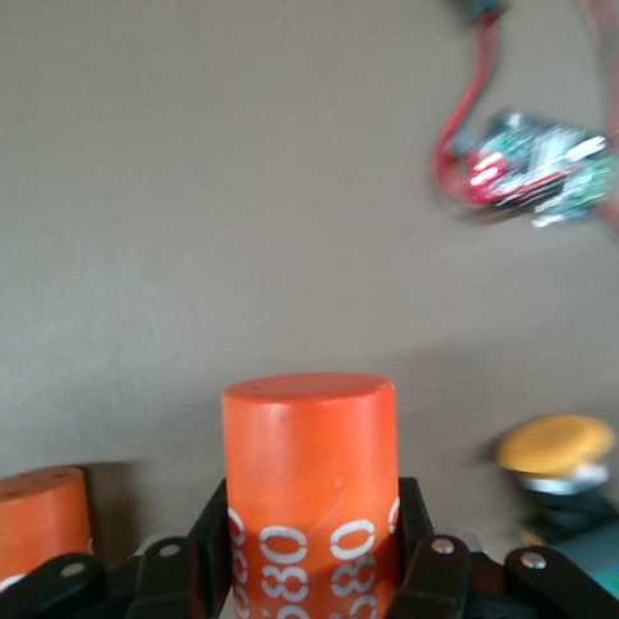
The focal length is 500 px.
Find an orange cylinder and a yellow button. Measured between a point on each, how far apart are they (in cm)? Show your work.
Orange cylinder: pixel (310, 437), depth: about 11.6 cm
Yellow button: pixel (550, 445), depth: about 19.0 cm
Difference across the image: about 8.8 cm
Depth difference = 19.0 - 11.6 = 7.4 cm
Distance = sqrt(difference across the image^2 + depth difference^2) = sqrt(8.8^2 + 7.4^2) = 11.5 cm
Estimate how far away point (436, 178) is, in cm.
21.2
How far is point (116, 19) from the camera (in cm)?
22.0
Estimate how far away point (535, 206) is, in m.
0.21
